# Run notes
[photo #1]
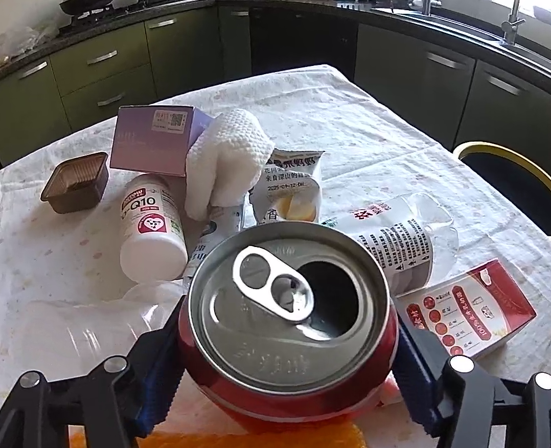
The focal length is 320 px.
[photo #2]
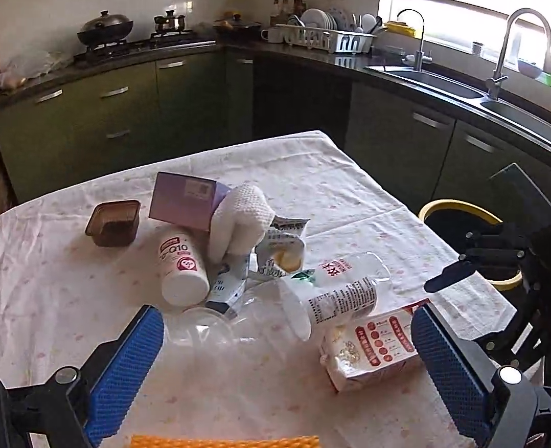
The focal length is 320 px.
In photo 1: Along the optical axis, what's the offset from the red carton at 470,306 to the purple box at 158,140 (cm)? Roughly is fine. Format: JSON {"answer_cm": 7}
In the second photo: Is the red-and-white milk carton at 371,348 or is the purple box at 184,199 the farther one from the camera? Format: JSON {"answer": "purple box"}
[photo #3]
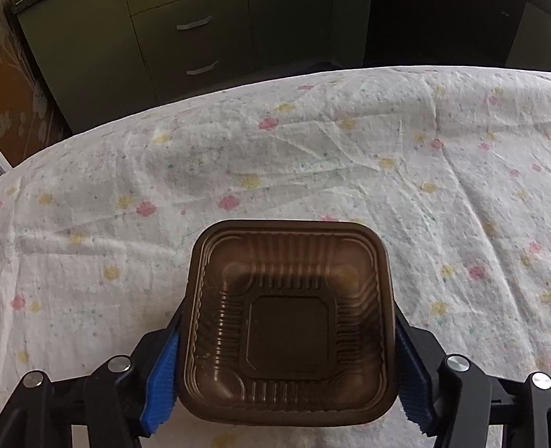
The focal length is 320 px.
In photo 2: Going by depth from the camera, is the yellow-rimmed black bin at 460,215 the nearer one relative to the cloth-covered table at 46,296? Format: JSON {"answer": false}
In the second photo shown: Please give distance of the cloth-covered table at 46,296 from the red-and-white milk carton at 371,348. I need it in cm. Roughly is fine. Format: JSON {"answer_cm": 35}
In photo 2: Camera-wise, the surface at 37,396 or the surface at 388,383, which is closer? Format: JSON {"answer": "surface at 37,396"}
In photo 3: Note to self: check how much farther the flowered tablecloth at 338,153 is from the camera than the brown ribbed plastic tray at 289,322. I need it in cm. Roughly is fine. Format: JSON {"answer_cm": 6}
